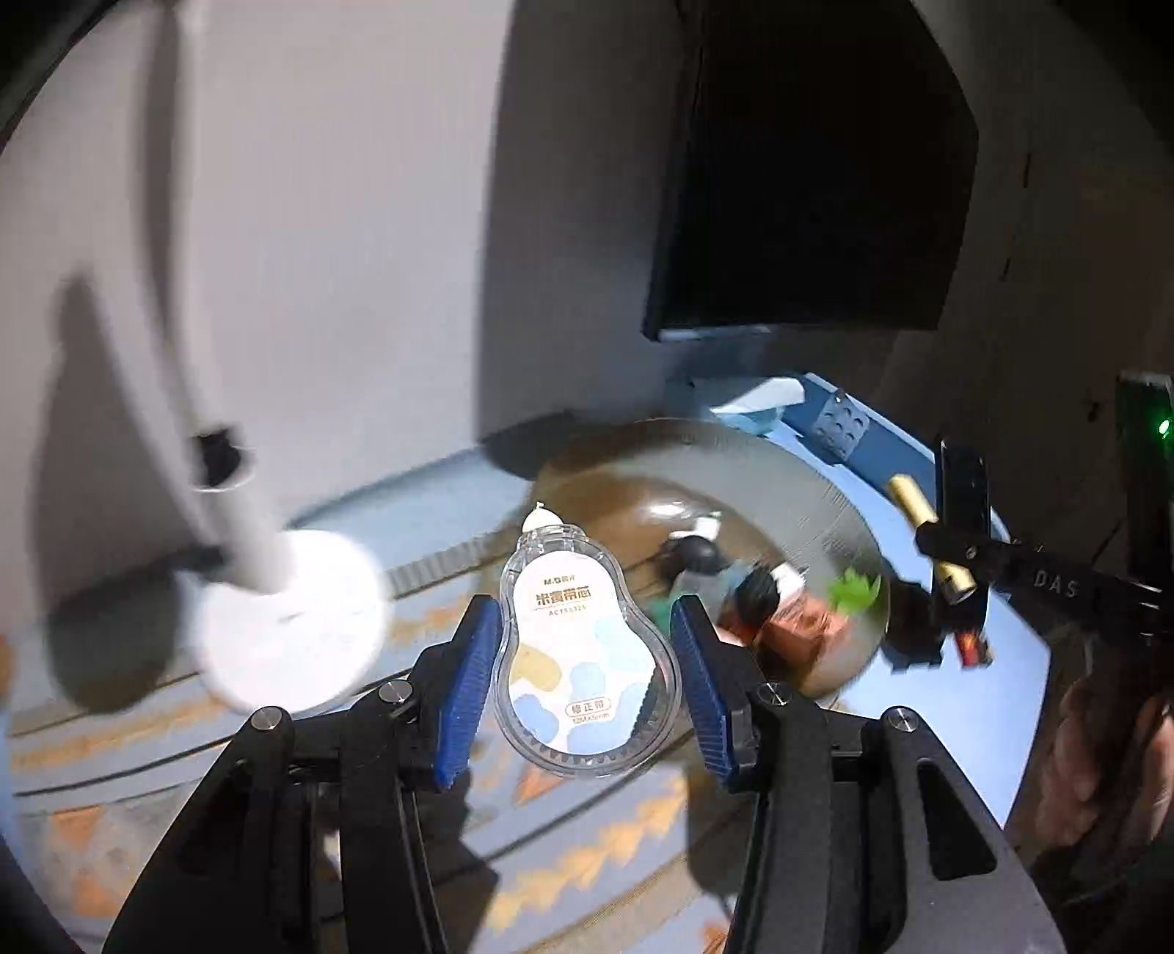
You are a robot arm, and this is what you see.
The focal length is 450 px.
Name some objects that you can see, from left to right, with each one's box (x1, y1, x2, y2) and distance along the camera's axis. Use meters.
1. white lamp: [164, 0, 390, 714]; 0.255 m
2. black round object: [656, 535, 731, 584]; 0.326 m
3. black round object: [733, 564, 780, 629]; 0.285 m

